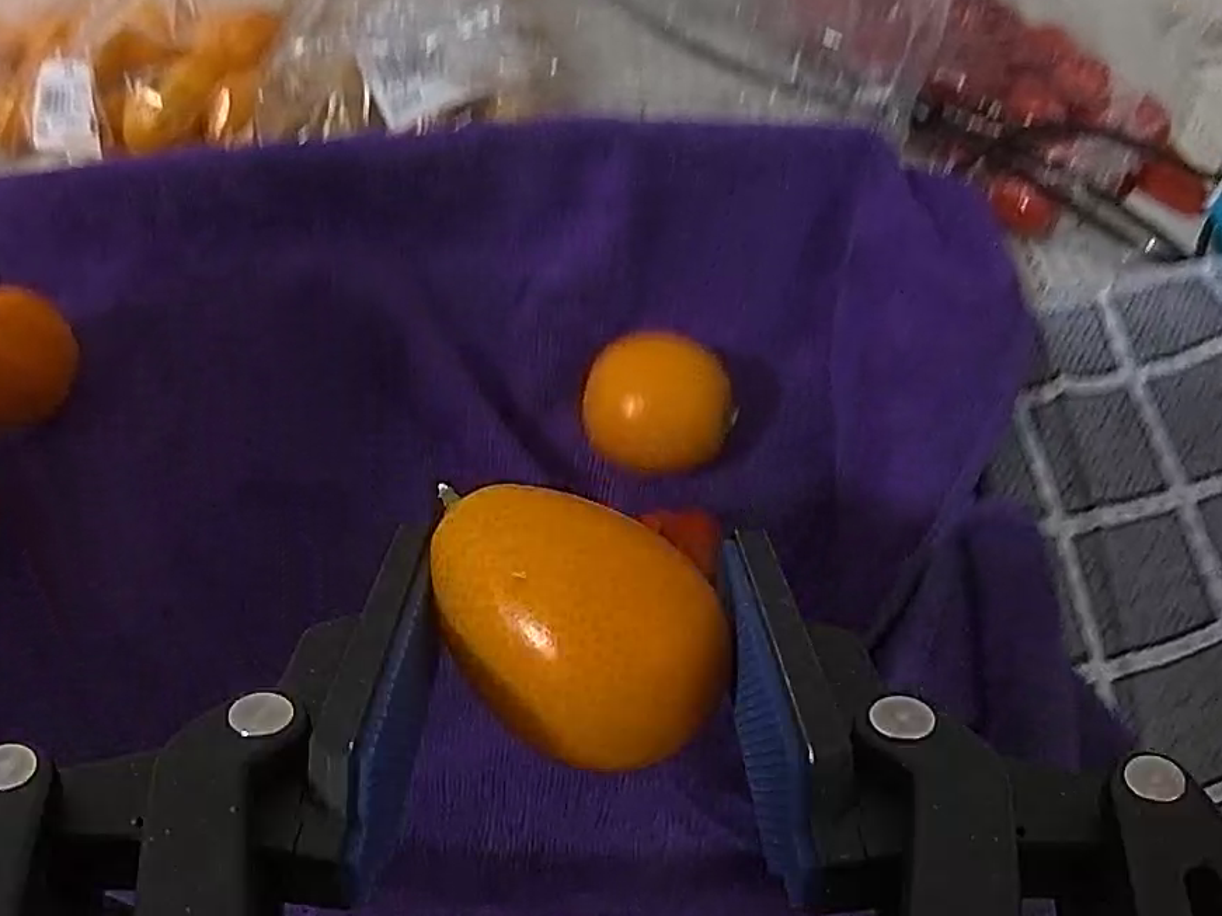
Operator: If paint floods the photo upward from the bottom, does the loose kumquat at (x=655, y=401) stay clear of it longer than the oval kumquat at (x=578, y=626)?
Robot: yes
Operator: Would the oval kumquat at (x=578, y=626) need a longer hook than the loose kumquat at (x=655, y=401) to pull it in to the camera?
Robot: no
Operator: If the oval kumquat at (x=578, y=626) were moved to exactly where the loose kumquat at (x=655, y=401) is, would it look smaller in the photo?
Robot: yes
